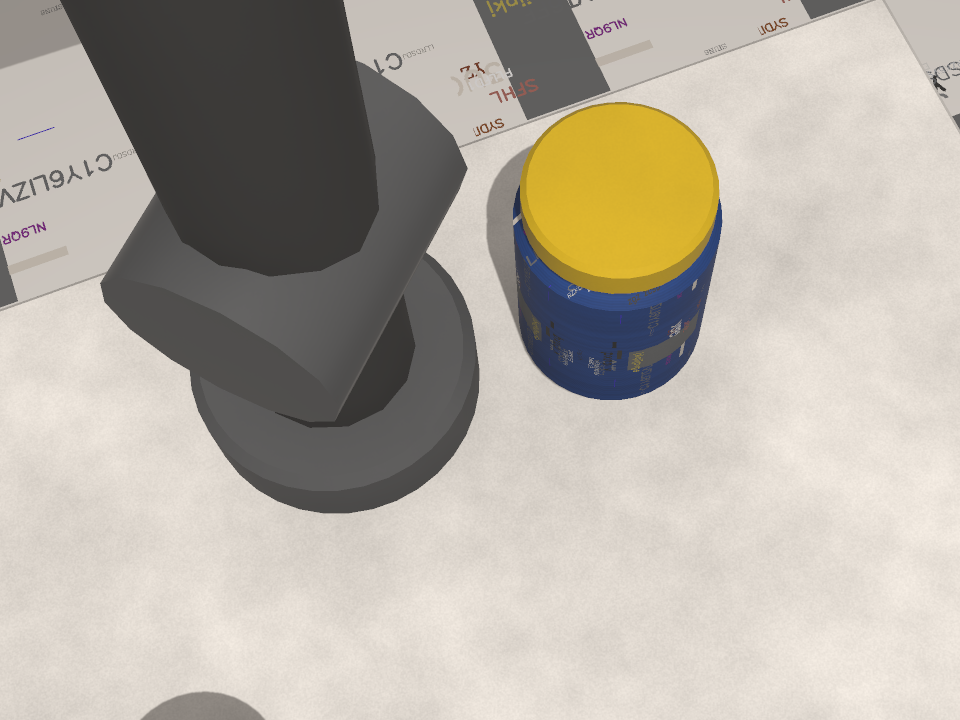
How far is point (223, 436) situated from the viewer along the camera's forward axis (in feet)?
1.68

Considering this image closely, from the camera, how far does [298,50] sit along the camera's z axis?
31.9cm

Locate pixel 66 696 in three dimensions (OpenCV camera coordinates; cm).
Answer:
(-14.0, 11.4, 51.7)

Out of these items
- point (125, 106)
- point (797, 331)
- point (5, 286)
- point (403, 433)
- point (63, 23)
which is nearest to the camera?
point (125, 106)

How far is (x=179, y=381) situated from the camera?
558 mm

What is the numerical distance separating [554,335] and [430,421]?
0.05 meters

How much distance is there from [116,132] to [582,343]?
3.276ft

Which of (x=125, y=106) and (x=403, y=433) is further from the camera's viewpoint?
(x=403, y=433)

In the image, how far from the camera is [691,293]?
18.79 inches

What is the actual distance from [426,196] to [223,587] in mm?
176

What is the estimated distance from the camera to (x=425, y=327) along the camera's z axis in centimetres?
52.3

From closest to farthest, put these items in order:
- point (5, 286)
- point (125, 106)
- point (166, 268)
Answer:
1. point (125, 106)
2. point (166, 268)
3. point (5, 286)

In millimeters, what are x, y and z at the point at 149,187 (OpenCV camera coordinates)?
(-298, -156, 1380)

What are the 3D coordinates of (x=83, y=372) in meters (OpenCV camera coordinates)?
(-0.145, 0.005, 0.561)

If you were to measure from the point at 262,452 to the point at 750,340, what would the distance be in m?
0.18

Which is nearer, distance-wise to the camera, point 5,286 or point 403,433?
point 403,433

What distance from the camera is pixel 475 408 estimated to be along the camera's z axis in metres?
0.54

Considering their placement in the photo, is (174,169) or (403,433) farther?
(403,433)

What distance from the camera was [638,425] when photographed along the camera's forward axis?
54.3 centimetres

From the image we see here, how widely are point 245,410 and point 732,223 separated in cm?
19.4

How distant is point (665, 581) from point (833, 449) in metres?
0.08

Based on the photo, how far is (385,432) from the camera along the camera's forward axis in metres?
0.51

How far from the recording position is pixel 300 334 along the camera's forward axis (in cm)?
40.1
